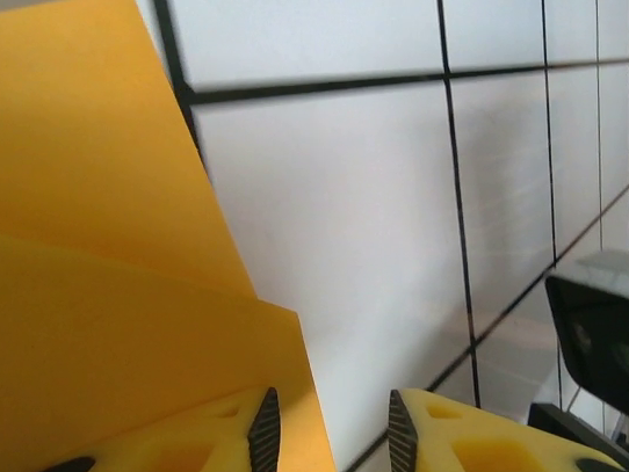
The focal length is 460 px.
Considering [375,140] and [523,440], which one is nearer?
[523,440]

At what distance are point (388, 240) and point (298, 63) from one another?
0.180ft

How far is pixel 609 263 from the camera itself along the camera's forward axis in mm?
133

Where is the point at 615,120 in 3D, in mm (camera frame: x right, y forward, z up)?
(223, 332, 86)

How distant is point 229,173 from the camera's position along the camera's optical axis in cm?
9.2

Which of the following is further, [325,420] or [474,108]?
[474,108]

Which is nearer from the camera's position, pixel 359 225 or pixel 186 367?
pixel 186 367

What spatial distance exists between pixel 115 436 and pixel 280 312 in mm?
37

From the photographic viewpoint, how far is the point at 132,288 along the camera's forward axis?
0.232 ft

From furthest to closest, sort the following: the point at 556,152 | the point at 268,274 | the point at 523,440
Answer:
the point at 556,152 → the point at 268,274 → the point at 523,440

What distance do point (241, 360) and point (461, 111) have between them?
0.119 metres

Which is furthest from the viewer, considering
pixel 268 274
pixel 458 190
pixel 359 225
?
pixel 458 190

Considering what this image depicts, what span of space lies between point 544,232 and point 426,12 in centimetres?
13.8

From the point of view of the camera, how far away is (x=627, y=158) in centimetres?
36.5

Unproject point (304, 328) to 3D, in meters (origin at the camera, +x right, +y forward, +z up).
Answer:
(-0.002, 0.109, -0.022)

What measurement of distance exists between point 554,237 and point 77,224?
0.237m

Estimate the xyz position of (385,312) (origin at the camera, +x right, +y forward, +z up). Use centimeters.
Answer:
(2.1, 13.3, -2.2)

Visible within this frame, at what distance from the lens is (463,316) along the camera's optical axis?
169mm

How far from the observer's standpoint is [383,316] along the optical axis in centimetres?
13.2

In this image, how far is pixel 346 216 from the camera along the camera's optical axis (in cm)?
11.8

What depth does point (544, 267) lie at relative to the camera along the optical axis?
232 millimetres

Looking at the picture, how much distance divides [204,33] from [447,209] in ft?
0.326

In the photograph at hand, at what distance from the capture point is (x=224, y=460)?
63 millimetres
